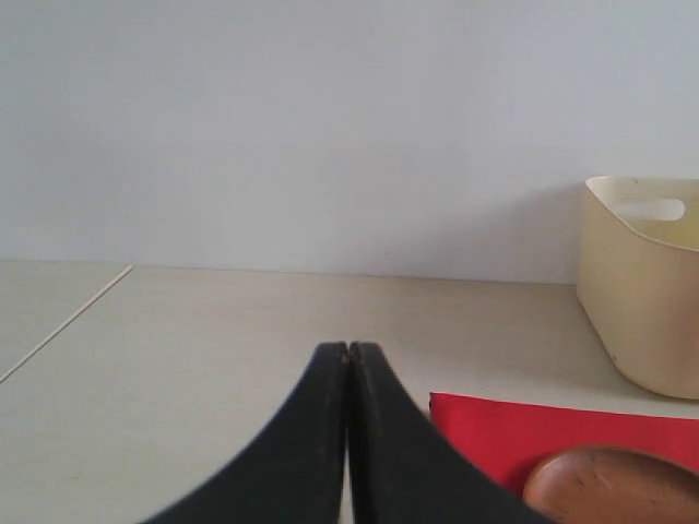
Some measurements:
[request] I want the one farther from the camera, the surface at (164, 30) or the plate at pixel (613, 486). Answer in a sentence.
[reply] I'd go with the surface at (164, 30).
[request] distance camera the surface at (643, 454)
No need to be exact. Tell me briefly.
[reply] Depth: 323 mm.
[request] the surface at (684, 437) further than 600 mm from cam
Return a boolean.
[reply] False
